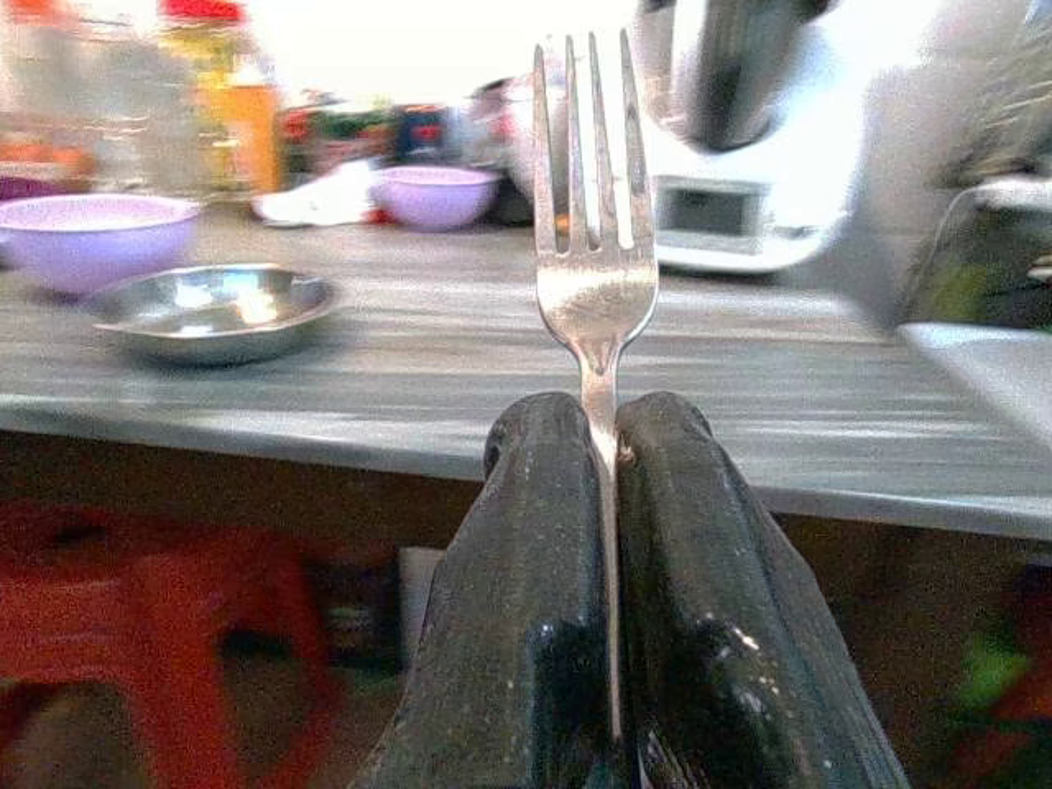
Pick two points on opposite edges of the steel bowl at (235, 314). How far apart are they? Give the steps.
Real span: about 15.1 cm
Opposite edges: (94, 314), (326, 314)
Span in the image = 326 - 94 = 232 px
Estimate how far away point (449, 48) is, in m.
0.947
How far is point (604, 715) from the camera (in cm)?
6.4
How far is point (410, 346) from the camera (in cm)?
46.7
